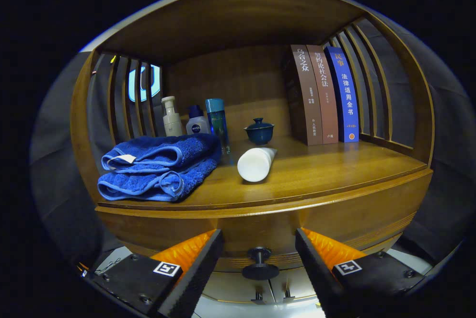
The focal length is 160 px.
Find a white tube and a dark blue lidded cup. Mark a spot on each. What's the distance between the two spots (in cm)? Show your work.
White tube: at (256, 164), depth ≈ 17.2 cm
Dark blue lidded cup: at (259, 130), depth ≈ 34.2 cm
Difference in the image plane ≈ 9.2 cm
Depth difference = 34.2 - 17.2 = 17.0 cm
Total distance = sqrt(difference in the image plane^2 + depth difference^2) = sqrt(9.2^2 + 17.0^2) = 19.3 cm
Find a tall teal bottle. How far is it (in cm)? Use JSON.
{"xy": [217, 122], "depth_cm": 31.9}
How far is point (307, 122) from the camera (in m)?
0.297
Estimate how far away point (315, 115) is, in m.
0.289
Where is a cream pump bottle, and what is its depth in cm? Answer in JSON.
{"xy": [171, 117], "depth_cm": 31.5}
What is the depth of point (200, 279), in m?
0.067
